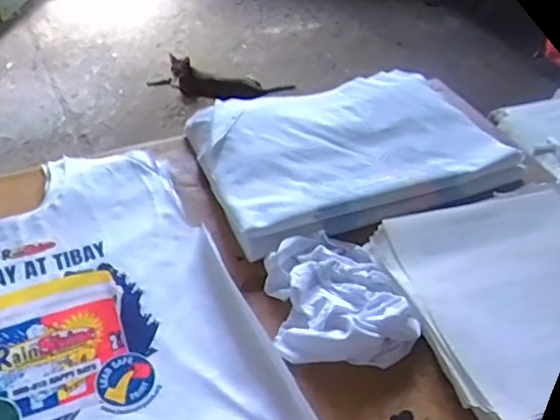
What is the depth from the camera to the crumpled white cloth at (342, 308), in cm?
84.0
